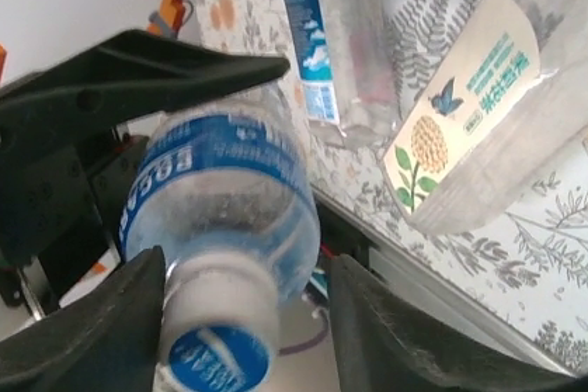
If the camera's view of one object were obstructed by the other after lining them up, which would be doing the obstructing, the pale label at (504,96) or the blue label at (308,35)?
the pale label

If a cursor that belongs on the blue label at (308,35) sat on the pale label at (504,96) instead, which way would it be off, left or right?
right

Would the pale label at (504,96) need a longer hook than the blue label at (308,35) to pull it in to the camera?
no

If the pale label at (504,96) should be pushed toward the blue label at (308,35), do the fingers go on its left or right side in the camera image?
right

